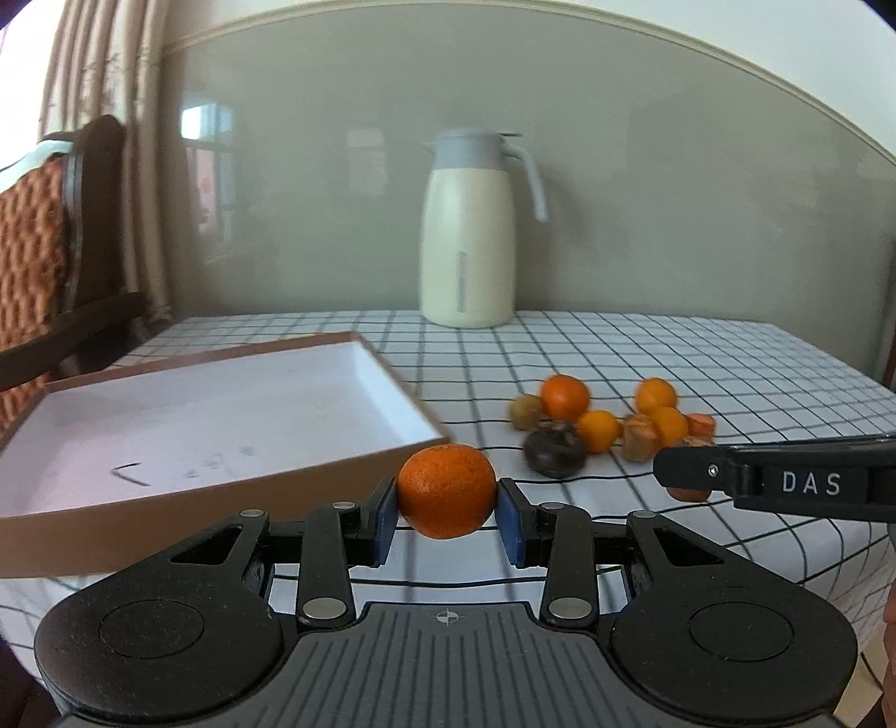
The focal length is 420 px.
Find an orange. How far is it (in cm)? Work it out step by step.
Location: (446, 486)
Endpoints: (442, 445), (451, 537)
Span in pixels = √((451 − 442)² + (537 − 445)²) = 92 px
True span ≈ 3.2 cm
Distance = focal length × true span / span in pixels = 420 × 3.2 / 92 = 14.6 cm
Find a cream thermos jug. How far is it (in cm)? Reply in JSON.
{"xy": [468, 236], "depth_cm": 51.3}
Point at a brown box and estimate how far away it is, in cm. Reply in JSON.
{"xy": [116, 463], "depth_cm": 24.3}
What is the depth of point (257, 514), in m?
0.092
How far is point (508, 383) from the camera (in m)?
0.401
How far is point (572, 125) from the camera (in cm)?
57.1
